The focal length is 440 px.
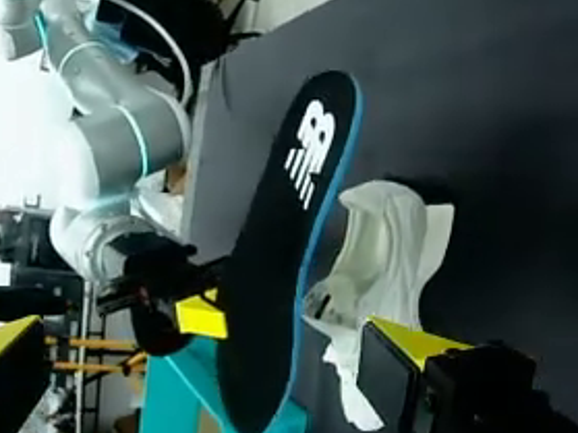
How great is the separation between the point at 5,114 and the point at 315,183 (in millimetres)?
3159

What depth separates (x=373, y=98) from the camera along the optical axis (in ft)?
1.916

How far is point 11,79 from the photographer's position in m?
2.573

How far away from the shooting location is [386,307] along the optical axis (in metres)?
0.425

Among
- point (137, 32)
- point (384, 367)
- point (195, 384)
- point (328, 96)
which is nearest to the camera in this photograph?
point (384, 367)

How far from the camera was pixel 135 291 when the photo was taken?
1.187 ft

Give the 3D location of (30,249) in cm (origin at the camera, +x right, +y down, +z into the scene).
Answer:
(-163.5, 25.5, 245.3)

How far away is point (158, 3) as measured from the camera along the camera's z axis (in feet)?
6.593

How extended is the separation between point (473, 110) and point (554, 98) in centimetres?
10.3

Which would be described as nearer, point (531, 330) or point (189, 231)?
point (531, 330)

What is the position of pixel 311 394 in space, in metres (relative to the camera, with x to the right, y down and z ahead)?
(0.042, 0.267, 0.621)

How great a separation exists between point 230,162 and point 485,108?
24.24 inches

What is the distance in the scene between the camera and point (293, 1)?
7.332 ft

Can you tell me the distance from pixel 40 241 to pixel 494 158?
8.977 feet

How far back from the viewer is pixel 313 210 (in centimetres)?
24.4

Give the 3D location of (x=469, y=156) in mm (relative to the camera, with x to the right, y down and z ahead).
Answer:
(199, -59, 448)

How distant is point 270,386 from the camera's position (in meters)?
0.272

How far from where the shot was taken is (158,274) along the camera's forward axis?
0.365m

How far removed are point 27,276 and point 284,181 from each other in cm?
275.8

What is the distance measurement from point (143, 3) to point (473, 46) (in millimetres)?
1953

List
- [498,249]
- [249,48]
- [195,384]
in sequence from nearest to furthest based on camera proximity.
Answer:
[498,249]
[195,384]
[249,48]

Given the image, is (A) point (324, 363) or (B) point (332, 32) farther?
(B) point (332, 32)

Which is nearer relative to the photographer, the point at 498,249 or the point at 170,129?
the point at 498,249
